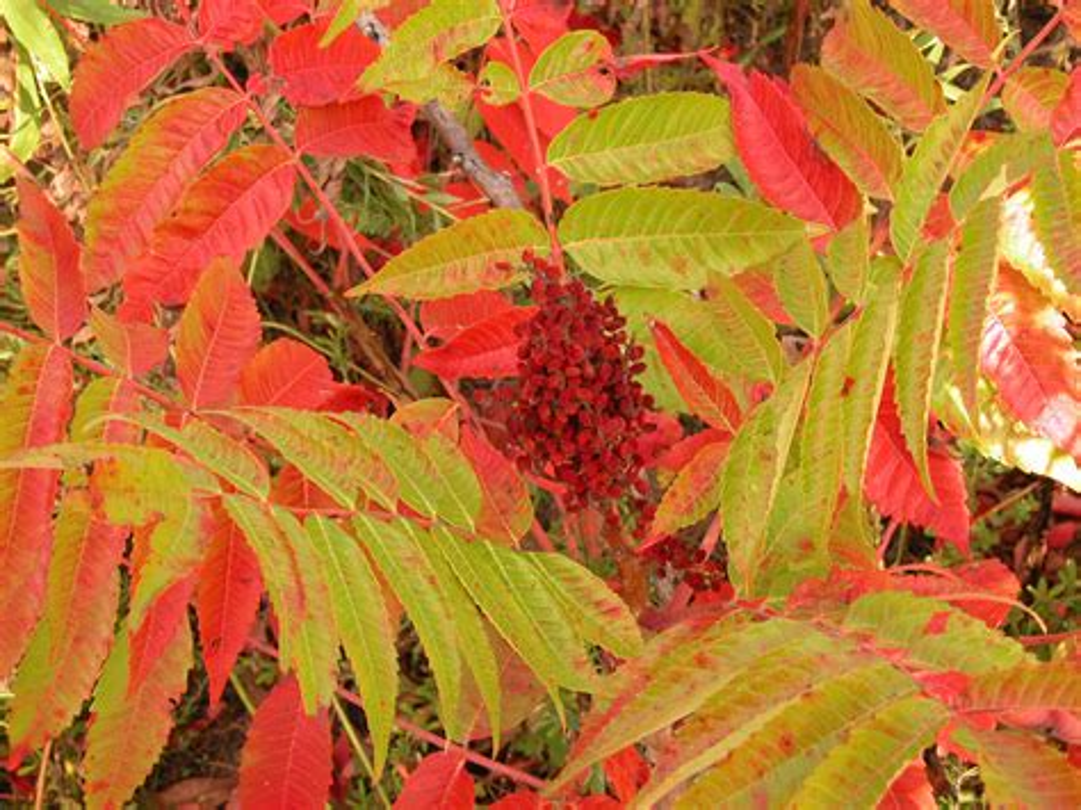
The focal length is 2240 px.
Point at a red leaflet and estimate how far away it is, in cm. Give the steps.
Pixel: (153, 179)
Edges: (85, 272), (220, 87)
Size in the image = sqrt((220 - 85)^2 + (272 - 87)^2) = 229 px
Actual size ≈ 7.8 cm
Depth = focal length * actual size / size in the image = 2240 * 7.8 / 229 = 76.3 cm
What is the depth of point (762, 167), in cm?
72.1
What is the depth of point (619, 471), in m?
0.728
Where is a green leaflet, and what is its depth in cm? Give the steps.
Pixel: (678, 683)
Edges: (550, 786), (785, 619)
Size in the image = sqrt((785 - 550)^2 + (786 - 619)^2) = 288 px
Actual size ≈ 7.9 cm
Depth = focal length * actual size / size in the image = 2240 * 7.9 / 288 = 61.4 cm
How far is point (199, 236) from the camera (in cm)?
76.8
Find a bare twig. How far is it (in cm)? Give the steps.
Pixel: (470, 158)
Edges: (427, 103), (514, 206)
Size in the image = sqrt((514 - 427)^2 + (206 - 103)^2) = 135 px
Actual size ≈ 5.4 cm
Depth = focal length * actual size / size in the image = 2240 * 5.4 / 135 = 89.6 cm
